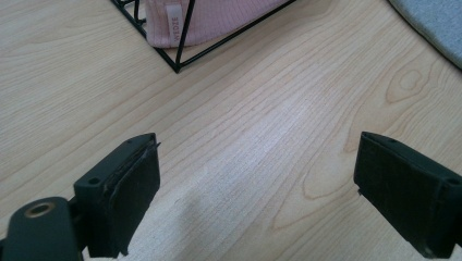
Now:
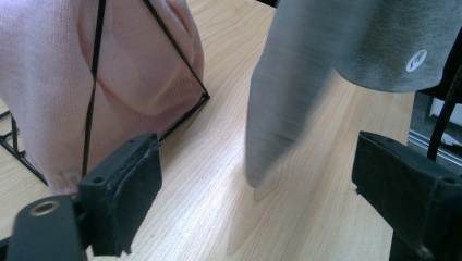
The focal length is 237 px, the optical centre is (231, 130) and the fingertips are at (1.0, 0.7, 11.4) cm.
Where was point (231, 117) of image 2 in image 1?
[361, 4]
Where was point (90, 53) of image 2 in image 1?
out of view
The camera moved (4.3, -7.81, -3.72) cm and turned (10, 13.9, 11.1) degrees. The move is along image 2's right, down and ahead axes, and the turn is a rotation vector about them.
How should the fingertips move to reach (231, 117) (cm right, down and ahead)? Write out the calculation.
In image 1: (361, 4)
Lens distortion: small
Corrected for the turn = (361, 4) rotated by (-10, -13.9, -11.1) degrees = (269, 47)
Parallax in y = 47 - 117 = -70 px
Pixels from centre = 47 - 130 = -83 px
Depth = (focal length · move down - pixels from centre · move ahead) / parallax = (237 · (-7.81) - (-83) · (-3.72)) / (-70) = (-1850.97 - 308.76) / (-70) = -2159.73 / (-70) = 30.9 cm
Right of the camera = (x - centre x) · depth / focal length = (231 - 231) · 30.9 / 237 = 0.0 cm
Down from the camera = (y - centre y) · depth / focal length = (117 - 130) · 30.9 / 237 = -1.7 cm
Offset = (right, down, depth) - fingertips = (0.0, -1.7, 30.9) - (1.0, 0.7, 11.4) = (-1.0, -2.4, 19.5) cm
Would closing now pinch that exact spot? no
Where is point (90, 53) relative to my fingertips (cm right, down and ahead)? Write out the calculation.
In image 1: out of view, so can't triangulate
Depth by eye ≈ 13.9 cm
Right of the camera = (x - centre x) · depth / focal length = (90 - 231) · 13.9 / 237 = -8.3 cm
Down from the camera = (y - centre y) · depth / focal length = (53 - 130) · 13.9 / 237 = -4.5 cm
Offset = (right, down, depth) - fingertips = (-8.3, -4.5, 13.9) - (1.0, 0.7, 11.4) = (-9.3, -5.2, 2.5) cm
Would closing now pinch that exact spot? no
